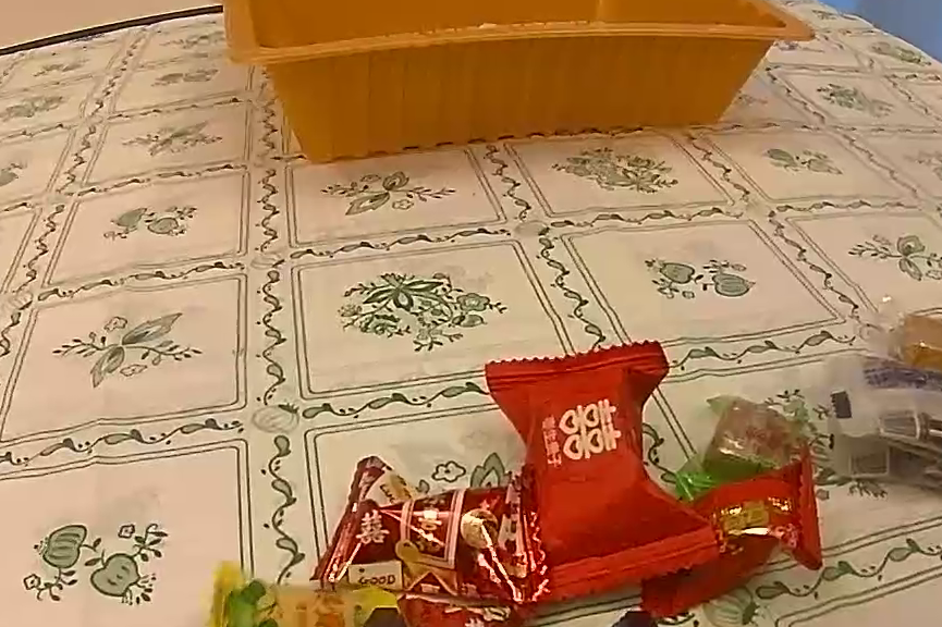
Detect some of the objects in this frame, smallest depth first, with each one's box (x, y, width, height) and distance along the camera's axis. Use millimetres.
- red candy wrapper: [641, 447, 181, 170]; 179 mm
- red candy wrapper: [314, 457, 233, 147]; 179 mm
- red candy wrapper: [486, 342, 234, 257]; 180 mm
- clear plastic packet: [676, 396, 133, 105]; 206 mm

